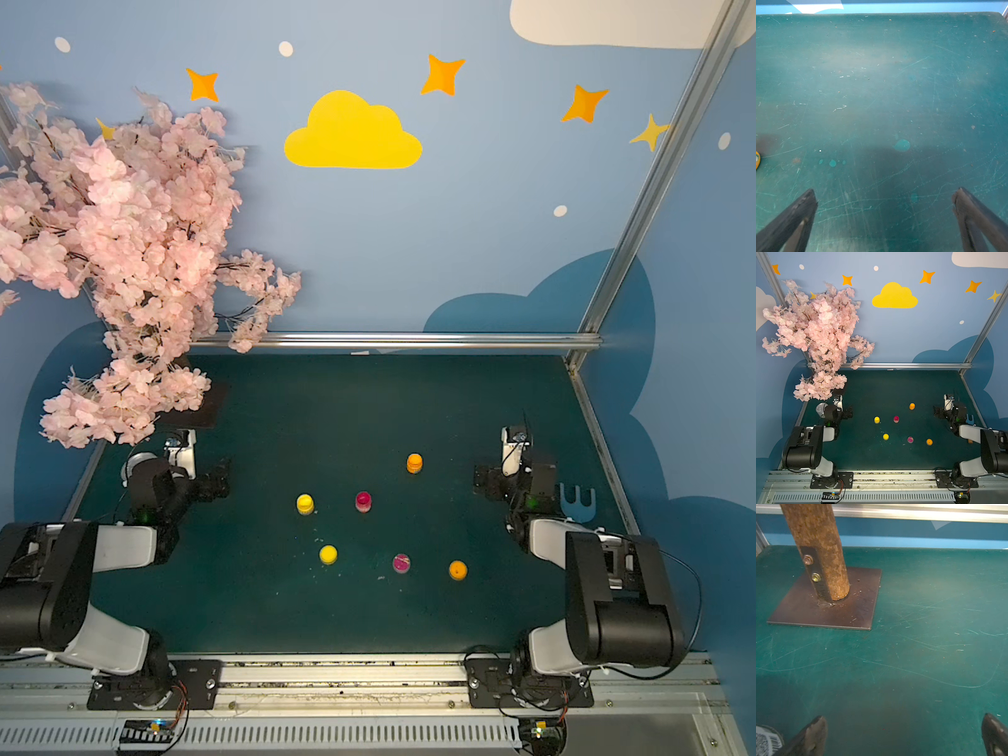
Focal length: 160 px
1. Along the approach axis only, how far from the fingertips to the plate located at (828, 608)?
0.157 meters ahead.
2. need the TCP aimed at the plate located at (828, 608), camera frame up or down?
Up.
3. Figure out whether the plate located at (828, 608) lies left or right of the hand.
Going by the photo, left.
